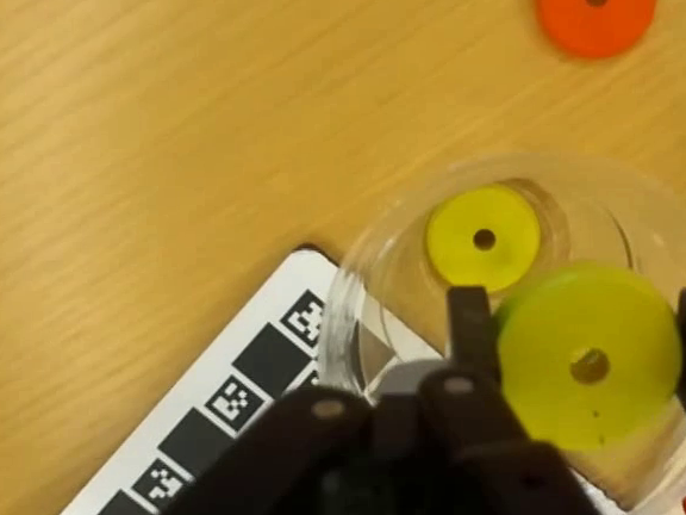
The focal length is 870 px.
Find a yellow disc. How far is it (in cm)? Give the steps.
Pixel: (586, 322)
Endpoints: (579, 264), (600, 446)
Span in the image = sqrt((600 - 579)**2 + (446 - 264)**2) = 183 px
Actual span ~ 3.6 cm
Depth = focal length * actual span / span in the image = 870 * 3.6 / 183 = 17.1 cm
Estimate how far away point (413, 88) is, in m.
0.29
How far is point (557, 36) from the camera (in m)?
0.27
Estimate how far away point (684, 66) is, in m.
0.28
